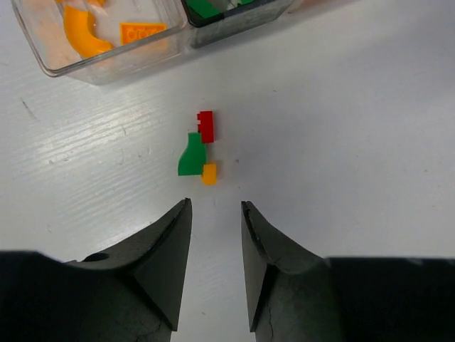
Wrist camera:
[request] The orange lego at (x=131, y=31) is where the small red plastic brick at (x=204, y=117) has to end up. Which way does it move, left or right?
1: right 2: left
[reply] 2: left
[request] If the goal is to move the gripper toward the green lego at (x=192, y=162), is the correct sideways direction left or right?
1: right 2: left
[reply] 2: left
